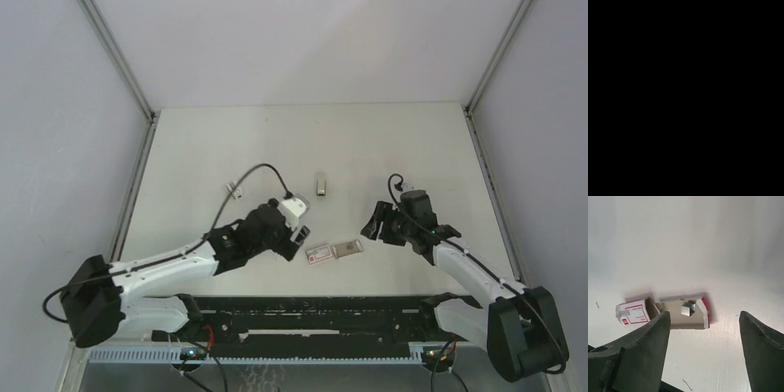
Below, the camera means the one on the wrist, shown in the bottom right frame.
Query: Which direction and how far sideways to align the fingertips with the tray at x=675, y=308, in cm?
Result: Left: 3.9 cm.
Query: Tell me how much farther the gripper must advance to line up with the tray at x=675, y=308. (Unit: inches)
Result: Approx. 2.0 in.
